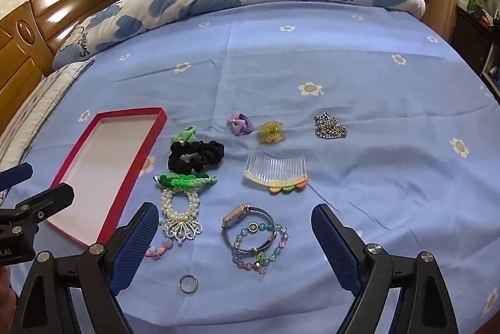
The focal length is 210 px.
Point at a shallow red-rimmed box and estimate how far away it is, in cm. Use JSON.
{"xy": [103, 165], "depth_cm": 35.9}
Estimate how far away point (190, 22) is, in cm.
75.4
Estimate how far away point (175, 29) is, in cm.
73.9
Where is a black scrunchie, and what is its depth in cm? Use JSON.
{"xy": [208, 153], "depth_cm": 29.9}
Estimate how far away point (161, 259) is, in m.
0.230
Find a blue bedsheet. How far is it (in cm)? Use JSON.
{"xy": [415, 176], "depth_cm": 22.0}
